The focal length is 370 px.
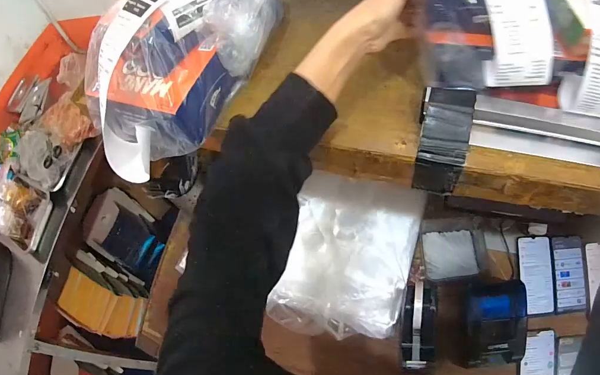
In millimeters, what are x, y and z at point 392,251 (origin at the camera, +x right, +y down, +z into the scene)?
(166, 121, 652)

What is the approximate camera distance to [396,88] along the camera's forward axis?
36.8 centimetres

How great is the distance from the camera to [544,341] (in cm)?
53.5

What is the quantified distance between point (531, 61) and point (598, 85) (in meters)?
0.076

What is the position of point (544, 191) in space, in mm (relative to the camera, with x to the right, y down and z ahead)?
(241, 9, 305)

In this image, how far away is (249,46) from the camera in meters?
0.381

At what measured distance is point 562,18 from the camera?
244 mm

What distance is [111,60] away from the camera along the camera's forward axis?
1.032 feet

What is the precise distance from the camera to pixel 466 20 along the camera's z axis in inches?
10.76

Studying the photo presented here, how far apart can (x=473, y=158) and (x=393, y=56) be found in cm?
15.7

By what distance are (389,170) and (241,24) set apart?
22.3 centimetres

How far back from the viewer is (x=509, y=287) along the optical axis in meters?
0.534

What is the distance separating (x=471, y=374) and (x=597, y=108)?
506 millimetres

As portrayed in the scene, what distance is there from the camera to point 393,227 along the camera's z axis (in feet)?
2.194

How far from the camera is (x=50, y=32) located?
4.046 ft

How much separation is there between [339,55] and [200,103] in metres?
0.157

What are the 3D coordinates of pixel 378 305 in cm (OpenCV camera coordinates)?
(13.5, 21.5, 62.7)
